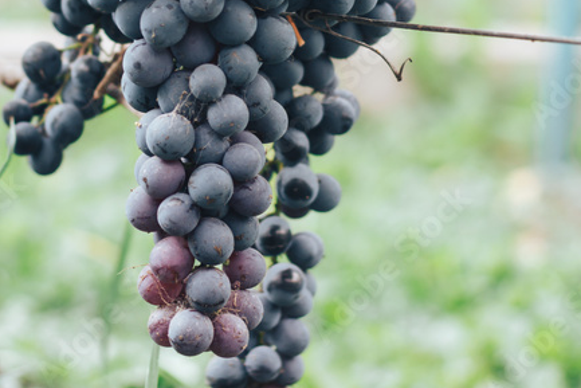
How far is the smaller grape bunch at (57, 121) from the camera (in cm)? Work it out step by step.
Endpoints: (88, 52), (41, 175)
Real size ≈ 4.8 cm
Size in pixels = sqrt((88 - 41)^2 + (175 - 52)^2) = 132 px
Focal length ≈ 4630 px
Depth = focal length * real size / size in pixels = 4630 * 4.8 / 132 = 168.4 cm
